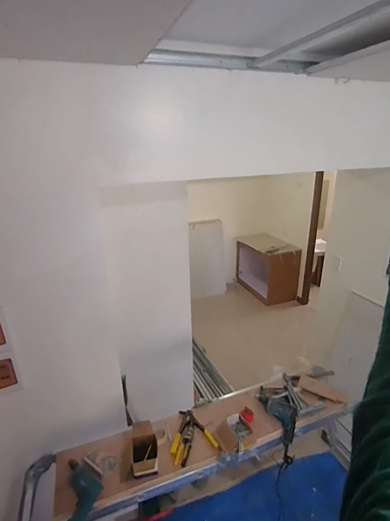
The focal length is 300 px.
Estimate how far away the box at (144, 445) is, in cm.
140.8
